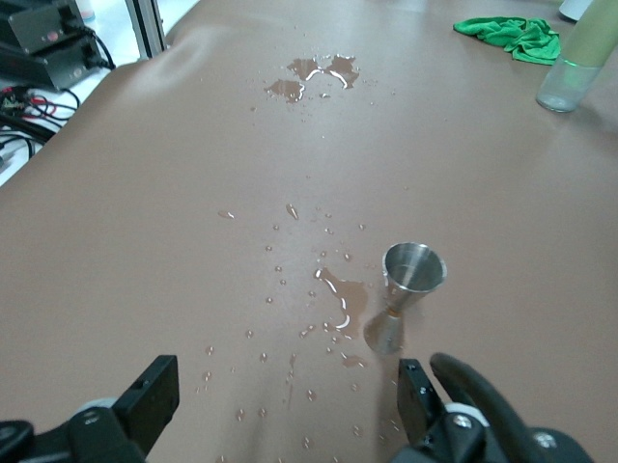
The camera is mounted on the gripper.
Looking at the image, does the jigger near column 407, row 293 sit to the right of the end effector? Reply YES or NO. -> YES
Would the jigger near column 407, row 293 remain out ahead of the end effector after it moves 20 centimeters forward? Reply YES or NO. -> NO
